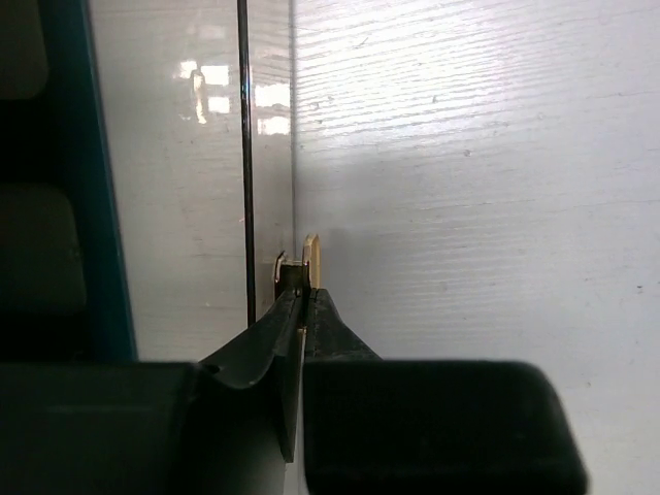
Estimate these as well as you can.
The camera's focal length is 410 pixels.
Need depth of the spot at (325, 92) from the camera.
17.7 cm or so.
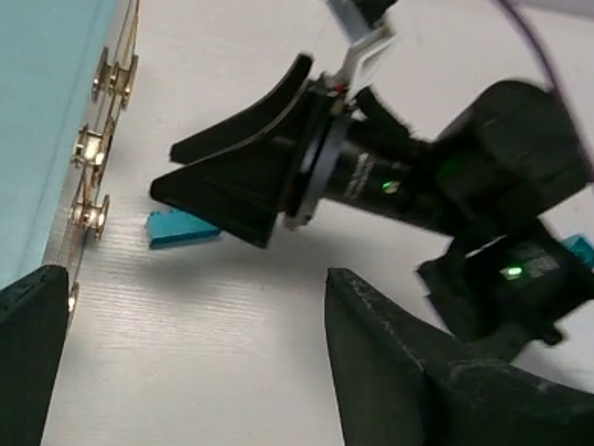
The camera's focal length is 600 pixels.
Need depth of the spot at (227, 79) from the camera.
57.0 cm or so.
